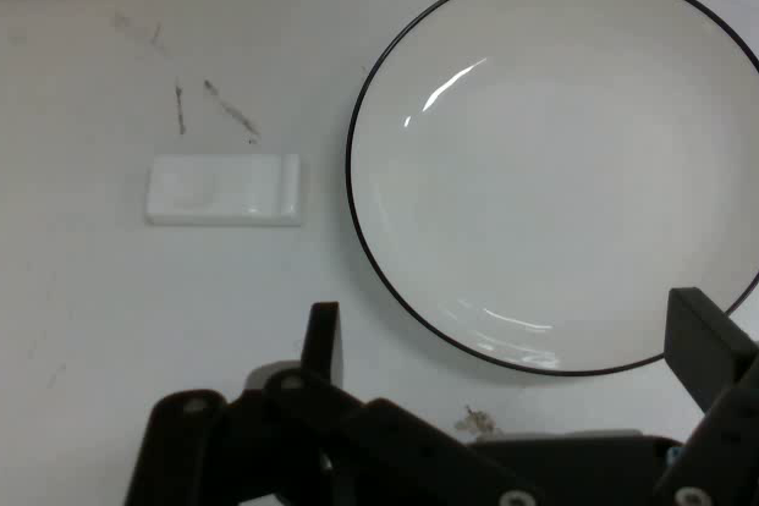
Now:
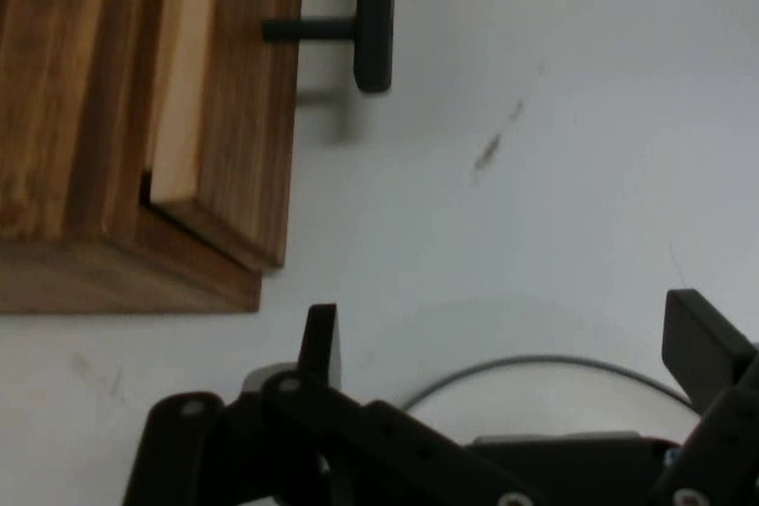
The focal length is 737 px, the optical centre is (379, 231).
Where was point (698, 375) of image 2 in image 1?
on the gripper
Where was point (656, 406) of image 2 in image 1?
[644, 10]
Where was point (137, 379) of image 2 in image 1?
[176, 34]
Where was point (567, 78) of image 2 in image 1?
out of view
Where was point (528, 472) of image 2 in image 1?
on the gripper
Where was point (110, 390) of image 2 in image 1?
[152, 44]
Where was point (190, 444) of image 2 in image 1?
on the gripper
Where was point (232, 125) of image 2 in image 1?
out of view
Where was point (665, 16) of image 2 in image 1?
out of view
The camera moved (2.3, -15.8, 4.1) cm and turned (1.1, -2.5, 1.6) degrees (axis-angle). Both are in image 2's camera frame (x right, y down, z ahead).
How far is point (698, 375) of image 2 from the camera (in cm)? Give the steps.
Same point in image 1: it moves with the camera, so can't triangulate
Depth ≈ 16.4 cm
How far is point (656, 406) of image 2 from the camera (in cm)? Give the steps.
Same point in image 1: (644, 10)
Lens distortion: small
With the camera's turn undone = (644, 10) rotated by (-1.1, 2.5, -1.6) degrees = (673, 14)
Parallax in y = 14 − 406 = -392 px
Pixels from centre = 14 − 231 = -217 px
Depth = (focal length × move down − pixels from centre × move ahead) ÷ parallax = (737 × (-15.8) − (-217) × 4.1) ÷ (-392) = (-11644.6 − (-889.7)) ÷ (-392) = -10754.9 ÷ (-392) = 27.4 cm
